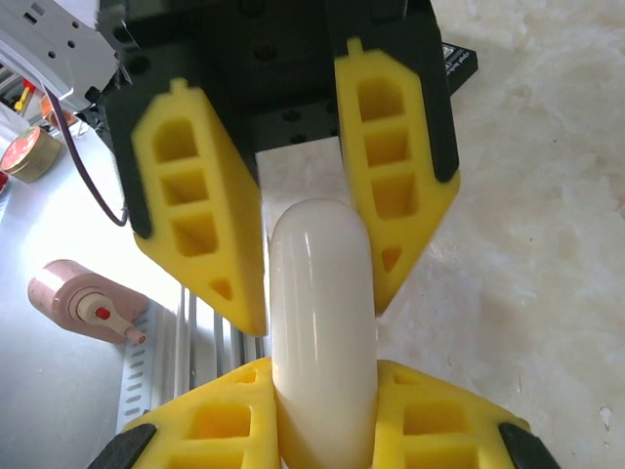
[request] What's the depth of pixel (181,292) in this frame? I need it in millimetres. Tell me briefly.
[reply] Pixel (181,292) is at a depth of 387 mm.
[request] how far is pixel (418,253) from pixel (407,79) in real life
I need it in millimetres. Tell me briefly.
[reply] The vector from pixel (407,79) to pixel (418,253) has a length of 41 mm.
[request] Pixel (412,390) is less than 190 mm from camera, true?
[reply] Yep.
[request] Nearer to camera: pixel (74,88), or pixel (399,218)? Tell me briefly.
[reply] Comparing how far pixel (74,88) and pixel (399,218) are from the camera, the nearer is pixel (399,218).
[request] Less than 250 mm from the camera: is that where pixel (321,148) is?
[reply] Nope.
[request] Range to pixel (418,253)? I need it in millimetres. Tell me briefly.
[reply] Pixel (418,253) lies at roughly 90 mm from the camera.
[request] In this photo, does pixel (407,79) lie less than 48 mm from the point the shot was taken from?
[reply] Nope.
[request] Estimate how far pixel (399,218) lies from pixel (321,148) in the physical scene. I need it in millimetres. Tell me briefly.
[reply] Pixel (321,148) and pixel (399,218) are 327 mm apart.
